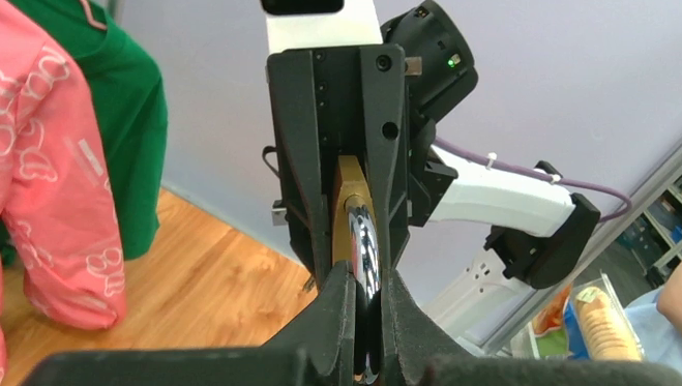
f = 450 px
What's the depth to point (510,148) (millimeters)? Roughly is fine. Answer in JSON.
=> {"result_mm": 758}
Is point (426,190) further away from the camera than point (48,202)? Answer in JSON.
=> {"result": false}
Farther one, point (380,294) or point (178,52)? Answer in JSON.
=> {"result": "point (178,52)"}
